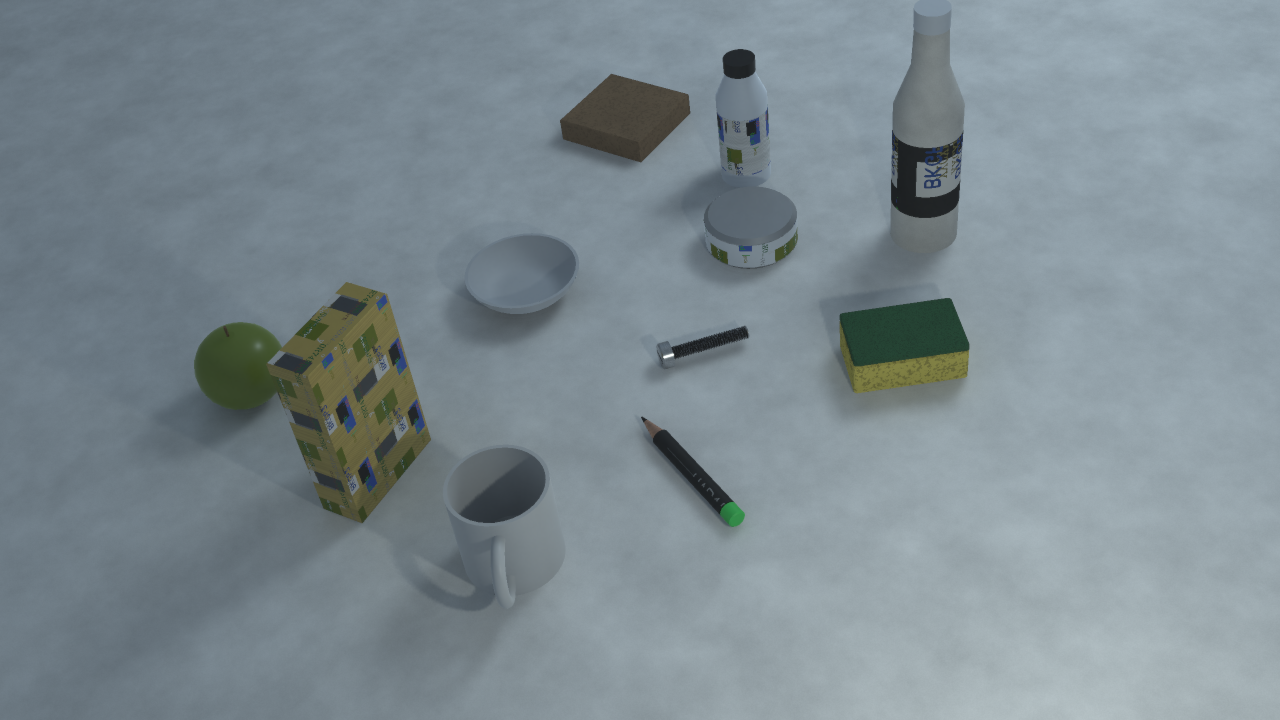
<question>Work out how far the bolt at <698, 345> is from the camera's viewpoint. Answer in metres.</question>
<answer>1.19 m</answer>
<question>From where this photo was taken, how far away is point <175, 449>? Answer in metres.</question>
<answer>1.19 m</answer>
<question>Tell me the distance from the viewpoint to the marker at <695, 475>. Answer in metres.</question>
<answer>1.09 m</answer>
